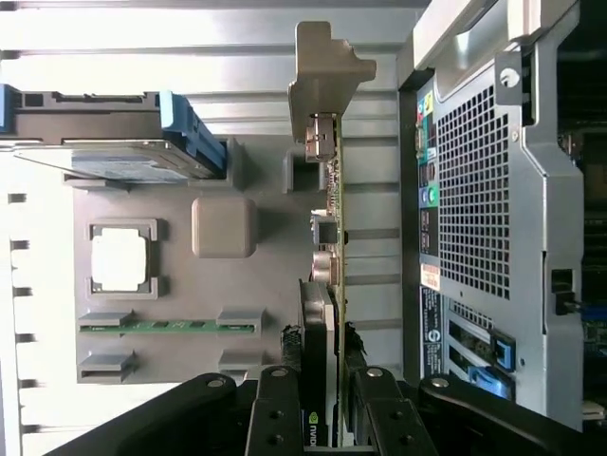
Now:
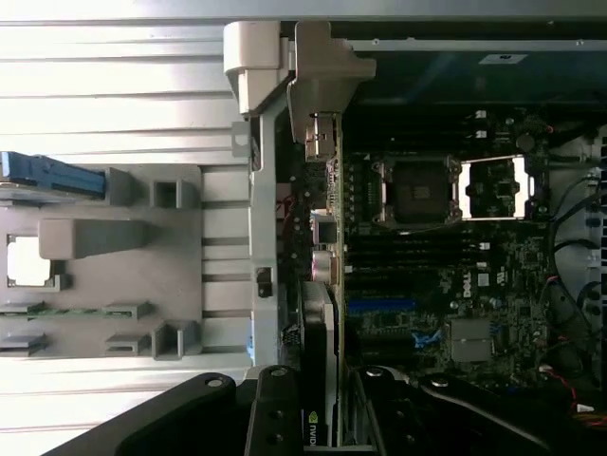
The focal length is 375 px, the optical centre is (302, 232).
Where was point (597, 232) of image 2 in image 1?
out of view
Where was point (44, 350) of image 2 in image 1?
[133, 373]
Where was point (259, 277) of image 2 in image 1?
[555, 284]
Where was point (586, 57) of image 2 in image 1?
out of view
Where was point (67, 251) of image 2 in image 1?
[239, 244]
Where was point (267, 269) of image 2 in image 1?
[568, 271]
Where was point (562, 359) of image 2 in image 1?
out of view
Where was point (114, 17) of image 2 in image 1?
out of view
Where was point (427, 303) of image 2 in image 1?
out of view
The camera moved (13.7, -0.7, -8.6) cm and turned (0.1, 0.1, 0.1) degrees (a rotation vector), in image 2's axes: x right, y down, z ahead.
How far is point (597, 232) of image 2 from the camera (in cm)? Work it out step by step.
Match in image 1: out of view, so can't triangulate
Depth by eye ≈ 41.0 cm
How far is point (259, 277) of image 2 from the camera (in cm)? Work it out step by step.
Match in image 1: (555, 284)
Lens distortion: small
Without the rotation = (555, 284) rotated by (-0.1, -0.1, -0.1) degrees = (554, 284)
Parallax in x = 554 - 259 = 295 px
Pixels from centre = 554 - 302 = 252 px
Depth = (focal length · move right - pixels from centre · move ahead) / parallax = (375 · 13.7 - 252 · (-8.6)) / 295 = (5137.5 - (-2167.2)) / 295 = 7304.7 / 295 = 24.8 cm
